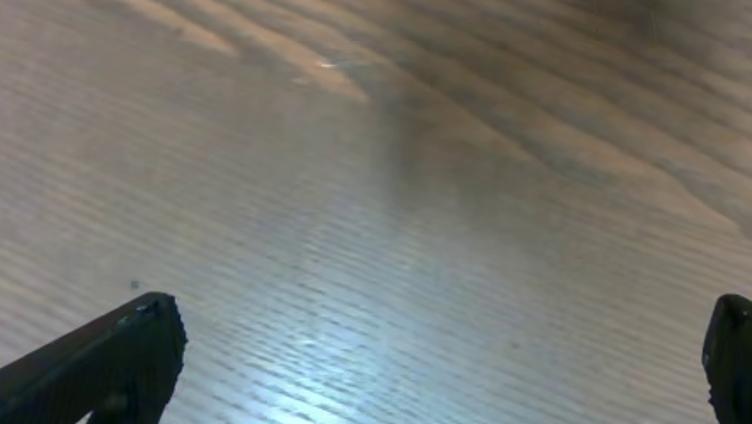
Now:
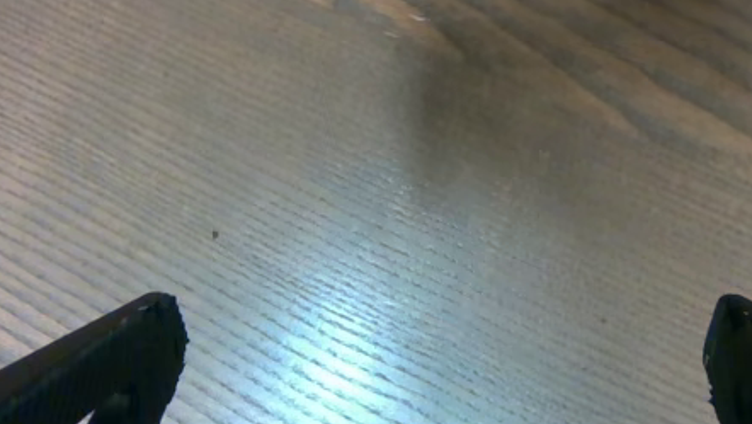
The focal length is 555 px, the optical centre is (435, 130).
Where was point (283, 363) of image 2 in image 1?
[204, 410]
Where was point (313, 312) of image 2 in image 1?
[234, 356]
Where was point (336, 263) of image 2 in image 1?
[254, 305]
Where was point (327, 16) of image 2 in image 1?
[239, 67]
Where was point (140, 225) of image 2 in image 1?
[58, 281]
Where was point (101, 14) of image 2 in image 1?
[18, 75]
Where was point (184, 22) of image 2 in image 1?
[100, 80]
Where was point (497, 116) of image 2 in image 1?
[404, 154]
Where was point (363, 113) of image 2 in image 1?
[276, 158]
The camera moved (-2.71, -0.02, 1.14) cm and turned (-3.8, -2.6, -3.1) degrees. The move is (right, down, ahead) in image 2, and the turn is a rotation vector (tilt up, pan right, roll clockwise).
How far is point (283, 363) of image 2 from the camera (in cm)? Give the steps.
In image 1: (204, 410)
Lens distortion: small
Without the rotation = (204, 410) rotated by (3.8, 2.6, 3.1) degrees = (226, 349)
Disparity in x = 226 − 283 = -57 px
Pixels from centre = 226 − 435 = -209 px
Depth = (focal length × move right − pixels from centre × move ahead) / disparity = (555 × (-2.71) − (-209) × 1.14) / (-57) = (-1504.05 − (-238.26)) / (-57) = -1265.79 / (-57) = 22.2 cm
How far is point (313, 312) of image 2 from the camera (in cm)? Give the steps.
In image 1: (234, 356)
Lens distortion: small
Without the rotation = (234, 356) rotated by (3.8, 2.6, 3.1) degrees = (256, 301)
Disparity in x = 256 − 313 = -57 px
Pixels from centre = 256 − 435 = -179 px
Depth = (focal length × move right − pixels from centre × move ahead) / disparity = (555 × (-2.71) − (-179) × 1.14) / (-57) = (-1504.05 − (-204.06)) / (-57) = -1299.99 / (-57) = 22.8 cm
